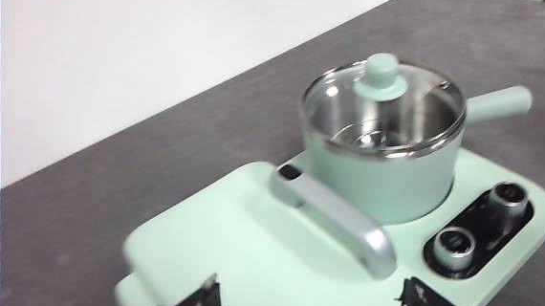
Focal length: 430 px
For the fingertips to be even with the lid at column 342, row 101, the arm must advance 36.5 cm.
With the gripper as reference, the lid at column 342, row 101 sits to the right.
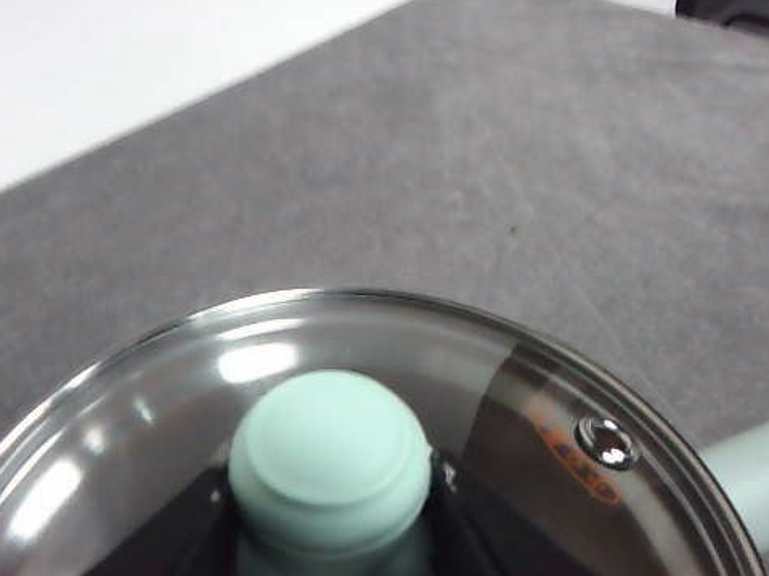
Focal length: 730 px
For the fingertips to be even with the lid, the arm must advance 5.1 cm.
With the gripper as reference, the lid sits to the right.
